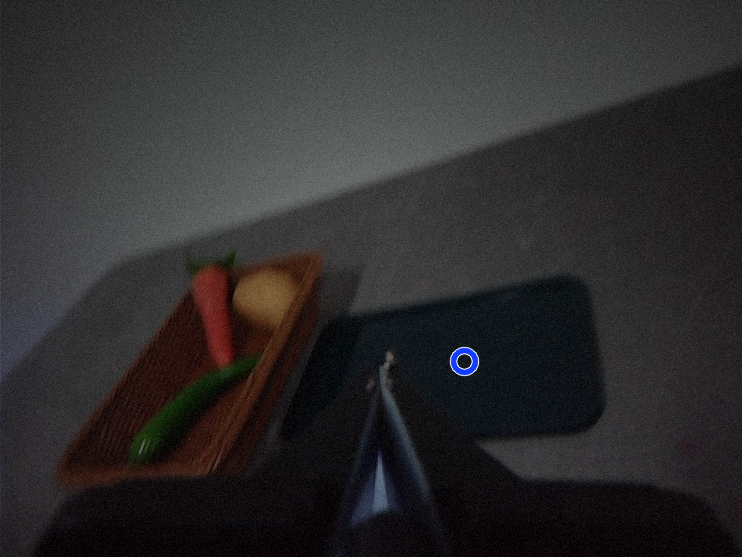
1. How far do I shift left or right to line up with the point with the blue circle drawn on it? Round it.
Right: 7 cm.
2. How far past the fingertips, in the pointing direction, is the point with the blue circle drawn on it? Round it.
Roughly 28 cm.
